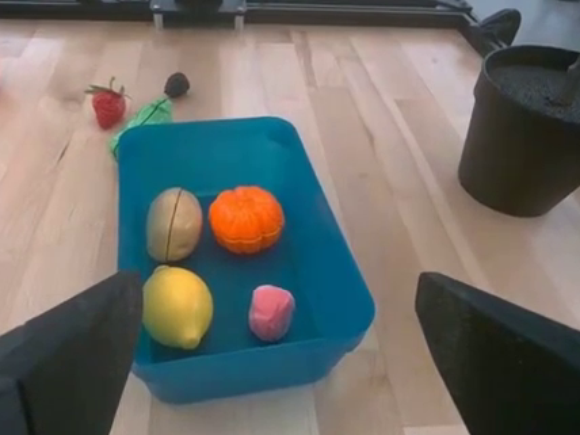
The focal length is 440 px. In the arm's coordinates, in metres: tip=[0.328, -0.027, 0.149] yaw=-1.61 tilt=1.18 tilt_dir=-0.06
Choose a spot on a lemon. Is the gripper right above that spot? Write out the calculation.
Lemon: pixel (176, 296)
Where the gripper would land: below the picture
Error right in the picture: about -0.040 m
Error up in the picture: about 0.091 m
Picture right, in the arm's axes = (cos(yaw), sin(yaw)) = (cos(-1.61), sin(-1.61)) = (-0.039, -0.999)
Picture up, in the arm's axes = (-sin(yaw), cos(yaw)) = (0.999, -0.039)
Move = error right * picture right + error up * picture up = -0.040 * (-0.039, -0.999) + 0.091 * (0.999, -0.039) = (0.092, 0.036) m
New position = tip + move = (0.328, -0.027) + (0.092, 0.036) = (0.420, 0.009) m
Length of the move = sqrt(0.092^2 + 0.036^2) = 0.099 m
Lined up (within 0.02 m)? 0.099 >= 0.02, so no
